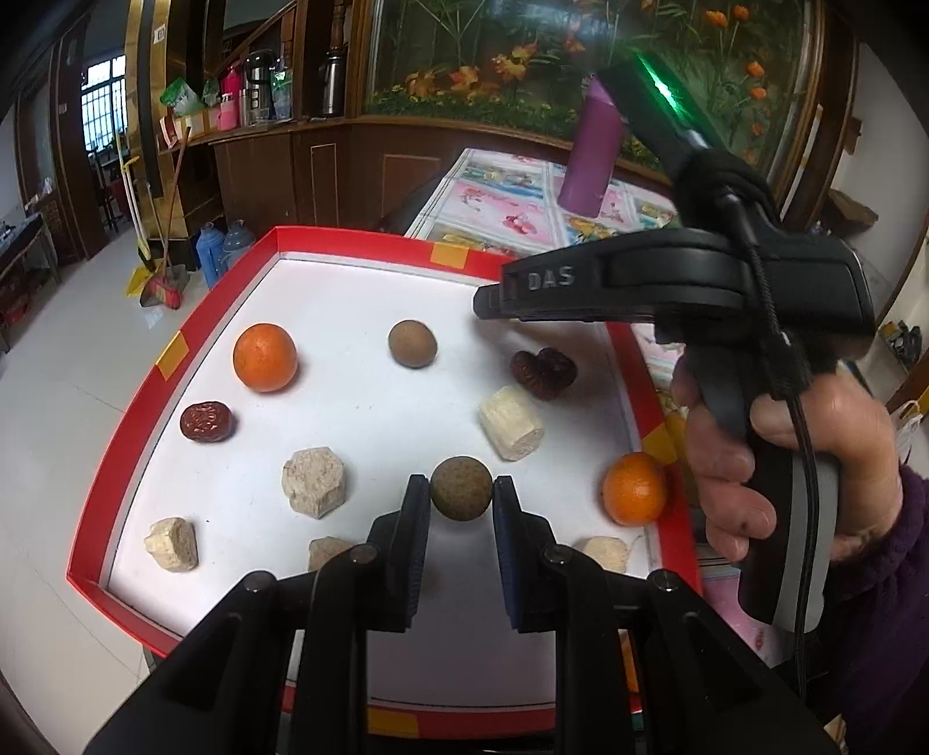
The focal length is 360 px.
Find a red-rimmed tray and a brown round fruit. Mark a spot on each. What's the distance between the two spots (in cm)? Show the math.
Red-rimmed tray: pixel (359, 243), depth ~ 23.2 cm
Brown round fruit: pixel (461, 488), depth ~ 11.5 cm
Gap in the image plane ~ 15.6 cm
Depth gap = 23.2 - 11.5 = 11.7 cm
Straight-line distance = sqrt(gap in the image plane**2 + depth gap**2) = sqrt(15.6**2 + 11.7**2) = 19.5 cm
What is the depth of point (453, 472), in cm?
11.9
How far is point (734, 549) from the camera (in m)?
0.090
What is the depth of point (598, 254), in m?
0.084
